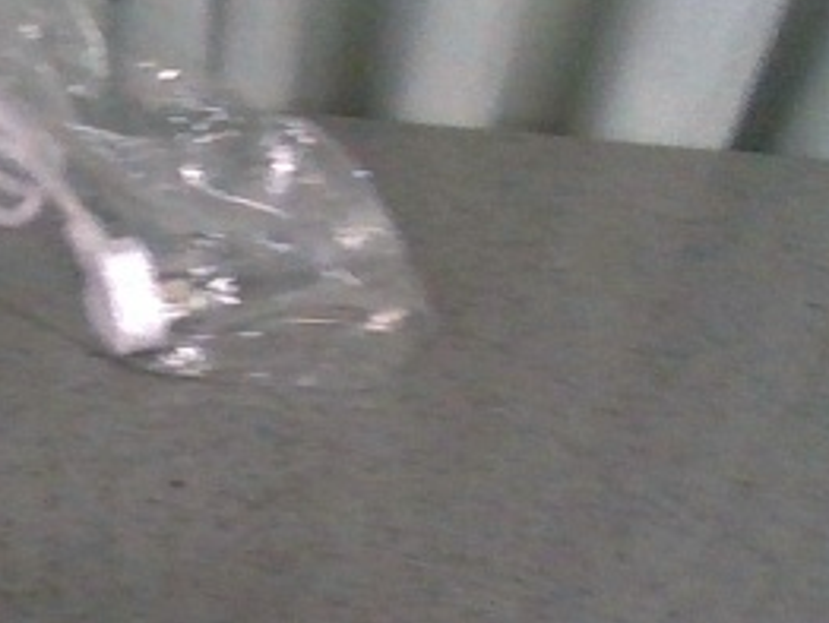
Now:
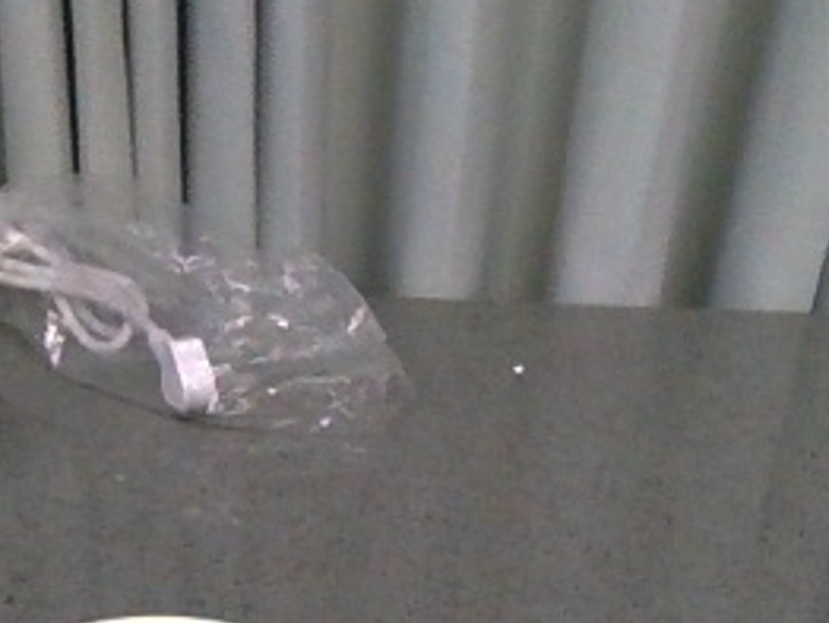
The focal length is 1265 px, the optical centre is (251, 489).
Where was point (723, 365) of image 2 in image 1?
[817, 261]
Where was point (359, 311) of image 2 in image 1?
[364, 208]
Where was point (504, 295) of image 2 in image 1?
[533, 120]
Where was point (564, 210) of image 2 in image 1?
[626, 10]
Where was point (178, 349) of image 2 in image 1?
[113, 265]
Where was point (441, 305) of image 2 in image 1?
[454, 139]
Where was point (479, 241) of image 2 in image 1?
[509, 49]
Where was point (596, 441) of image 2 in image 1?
[667, 403]
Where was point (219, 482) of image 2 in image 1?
[172, 482]
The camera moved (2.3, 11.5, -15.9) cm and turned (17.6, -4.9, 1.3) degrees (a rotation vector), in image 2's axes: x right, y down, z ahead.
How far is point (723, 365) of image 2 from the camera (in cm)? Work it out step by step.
Match in image 1: (817, 261)
Lens distortion: small
Without the rotation = (817, 261) rotated by (-17.6, 4.9, -1.3) degrees = (946, 637)
Shift in y = 637 - 365 = 272 px
Pixels from centre = 637 - 489 = 148 px
Depth = (focal length * move down - pixels from centre * move ahead) / shift = (1265 * 11.5 - 148 * (-15.9)) / 272 = (14547.5 - (-2353.2)) / 272 = 16900.7 / 272 = 62.1 cm
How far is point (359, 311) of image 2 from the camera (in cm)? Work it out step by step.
Match in image 1: (364, 208)
Lens distortion: small
Without the rotation = (364, 208) rotated by (-17.6, 4.9, -1.3) degrees = (470, 597)
Shift in y = 597 - 311 = 286 px
Pixels from centre = 597 - 489 = 108 px
Depth = (focal length * move down - pixels from centre * move ahead) / shift = (1265 * 11.5 - 108 * (-15.9)) / 286 = (14547.5 - (-1717.2)) / 286 = 16264.7 / 286 = 56.9 cm
